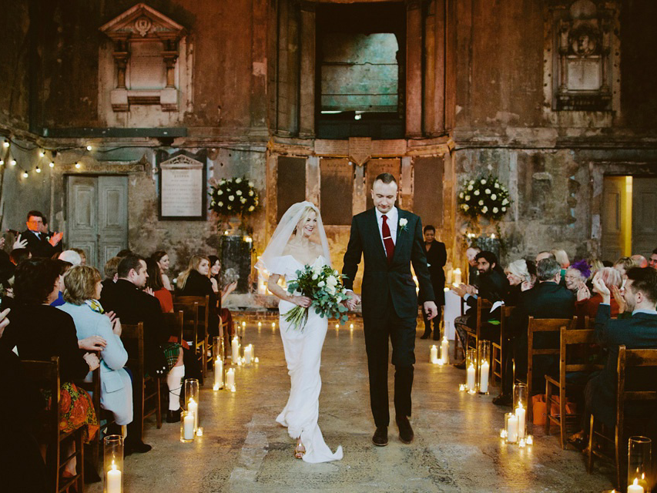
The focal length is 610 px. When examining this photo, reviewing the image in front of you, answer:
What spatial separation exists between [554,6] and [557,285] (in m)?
8.93

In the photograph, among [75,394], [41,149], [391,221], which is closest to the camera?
[75,394]

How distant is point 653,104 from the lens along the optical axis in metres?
12.4

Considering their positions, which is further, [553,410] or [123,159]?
[123,159]

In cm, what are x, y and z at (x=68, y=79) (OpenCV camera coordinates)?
(-537, -345, 1251)

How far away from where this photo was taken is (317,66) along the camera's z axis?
14.2 metres

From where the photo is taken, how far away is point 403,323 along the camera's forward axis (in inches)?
184

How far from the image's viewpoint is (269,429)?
5.10 meters

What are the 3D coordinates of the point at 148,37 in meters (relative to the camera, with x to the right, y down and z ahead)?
(-3.68, -4.27, 12.39)

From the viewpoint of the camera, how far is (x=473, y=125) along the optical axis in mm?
12321

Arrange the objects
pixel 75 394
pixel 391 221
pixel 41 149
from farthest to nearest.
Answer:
1. pixel 41 149
2. pixel 391 221
3. pixel 75 394

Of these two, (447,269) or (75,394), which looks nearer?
(75,394)

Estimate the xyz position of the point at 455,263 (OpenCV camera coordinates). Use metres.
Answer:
(2.59, 0.35, 12.47)

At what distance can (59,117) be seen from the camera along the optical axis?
490 inches

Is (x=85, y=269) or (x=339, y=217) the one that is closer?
(x=85, y=269)

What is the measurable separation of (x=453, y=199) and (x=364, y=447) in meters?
8.51

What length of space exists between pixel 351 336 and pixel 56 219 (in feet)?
22.8

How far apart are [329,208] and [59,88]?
6133 mm

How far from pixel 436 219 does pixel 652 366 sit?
362 inches

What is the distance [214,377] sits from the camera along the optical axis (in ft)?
22.1

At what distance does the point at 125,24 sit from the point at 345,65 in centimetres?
491

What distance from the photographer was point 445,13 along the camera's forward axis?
1280 cm

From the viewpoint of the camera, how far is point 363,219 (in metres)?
4.78
